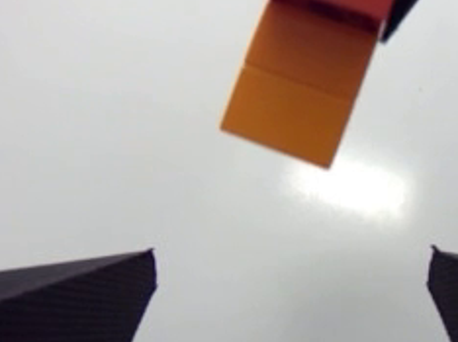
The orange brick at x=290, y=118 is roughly 1.8 cm across.
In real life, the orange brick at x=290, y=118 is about 3.1 cm long.
